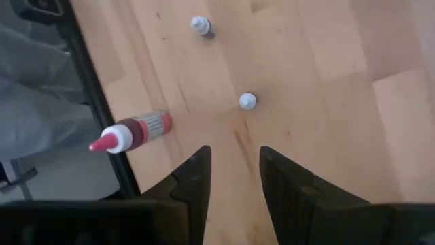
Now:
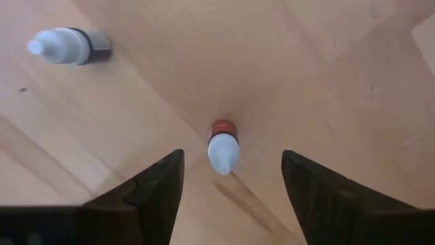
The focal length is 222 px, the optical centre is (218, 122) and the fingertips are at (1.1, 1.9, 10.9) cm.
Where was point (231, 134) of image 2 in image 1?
[255, 95]
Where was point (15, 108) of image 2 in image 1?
[155, 46]
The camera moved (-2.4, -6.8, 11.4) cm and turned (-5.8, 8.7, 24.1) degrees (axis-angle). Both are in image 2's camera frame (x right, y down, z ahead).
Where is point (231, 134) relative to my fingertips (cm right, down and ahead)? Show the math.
Same point in image 1: (255, 95)
Lens distortion: small
With the camera's turn undone = (255, 95) rotated by (5.8, -8.7, -24.1) degrees = (203, 67)
Shift in y = 67 - 134 = -67 px
Pixels from centre = 67 - 122 = -55 px
Depth = (focal length × move down - pixels from centre × move ahead) / shift = (222 × (-6.8) - (-55) × 11.4) / (-67) = (-1509.6 - (-627)) / (-67) = -882.6 / (-67) = 13.2 cm
Right of the camera = (x - centre x) × depth / focal length = (231 - 218) × 13.2 / 222 = 0.8 cm
Down from the camera = (y - centre y) × depth / focal length = (134 - 122) × 13.2 / 222 = 0.7 cm
Offset = (right, down, depth) - fingertips = (0.8, 0.7, 13.2) - (1.1, 1.9, 10.9) = (-0.3, -1.2, 2.3) cm
Between the fingers? no
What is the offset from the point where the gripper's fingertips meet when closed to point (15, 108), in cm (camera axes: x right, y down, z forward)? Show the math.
Same point in image 1: (155, 46)
Lens distortion: small
With the camera's turn undone = (155, 46) rotated by (5.8, -8.7, -24.1) degrees = (80, 58)
Shift in x = 80 - 15 = 65 px
Pixels from centre = 80 - 218 = -138 px
Depth = (focal length × move right - pixels from centre × move ahead) / shift = (222 × (-2.4) - (-138) × 11.4) / 65 = (-532.8 - (-1573.2)) / 65 = 1040.4 / 65 = 16.0 cm
Right of the camera ≈ -14.9 cm
Down from the camera ≈ -1.0 cm
Offset = (right, down, depth) - fingertips = (-14.9, -1.0, 16.0) - (1.1, 1.9, 10.9) = (-16.0, -2.9, 5.1) cm
Between the fingers? no
